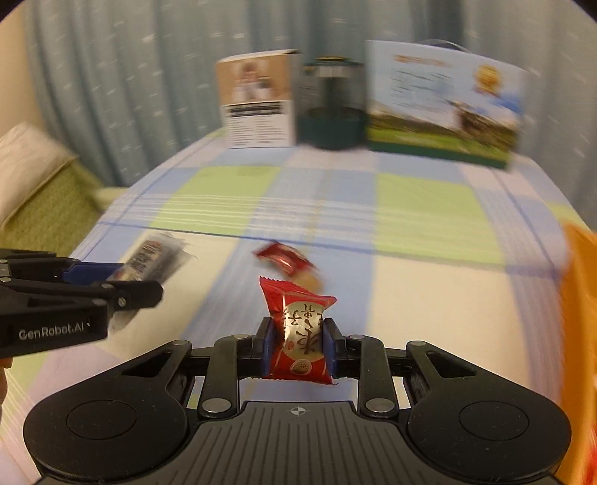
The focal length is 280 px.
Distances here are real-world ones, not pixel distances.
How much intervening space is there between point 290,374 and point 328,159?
0.38 meters

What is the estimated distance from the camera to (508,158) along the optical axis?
0.37 meters

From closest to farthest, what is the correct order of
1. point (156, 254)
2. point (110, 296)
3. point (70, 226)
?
point (110, 296) < point (156, 254) < point (70, 226)

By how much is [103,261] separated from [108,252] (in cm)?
1.9

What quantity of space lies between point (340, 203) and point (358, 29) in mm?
496

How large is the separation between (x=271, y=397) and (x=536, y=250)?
1.075 feet

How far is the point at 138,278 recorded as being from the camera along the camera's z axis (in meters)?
0.16

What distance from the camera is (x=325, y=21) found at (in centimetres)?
50.5

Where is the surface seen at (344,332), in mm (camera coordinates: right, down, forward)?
(35, 57, 207)

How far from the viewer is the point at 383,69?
354mm

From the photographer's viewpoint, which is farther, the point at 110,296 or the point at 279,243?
the point at 279,243

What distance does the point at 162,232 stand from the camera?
32.5 centimetres

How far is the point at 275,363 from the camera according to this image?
128 millimetres

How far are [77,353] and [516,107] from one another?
68.8 cm

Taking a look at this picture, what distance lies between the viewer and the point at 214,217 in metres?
0.34

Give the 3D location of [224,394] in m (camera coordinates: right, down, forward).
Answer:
(-0.018, 0.033, 0.061)

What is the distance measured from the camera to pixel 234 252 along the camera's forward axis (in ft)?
0.93

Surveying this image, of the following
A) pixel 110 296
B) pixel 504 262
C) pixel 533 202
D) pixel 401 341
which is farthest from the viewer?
pixel 533 202

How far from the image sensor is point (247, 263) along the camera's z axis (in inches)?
10.69

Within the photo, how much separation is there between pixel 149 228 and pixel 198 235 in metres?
0.09

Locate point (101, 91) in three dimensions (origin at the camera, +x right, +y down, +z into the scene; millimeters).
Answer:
(-728, -615, 701)

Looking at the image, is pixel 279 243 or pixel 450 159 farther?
pixel 450 159

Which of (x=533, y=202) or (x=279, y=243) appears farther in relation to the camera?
(x=533, y=202)
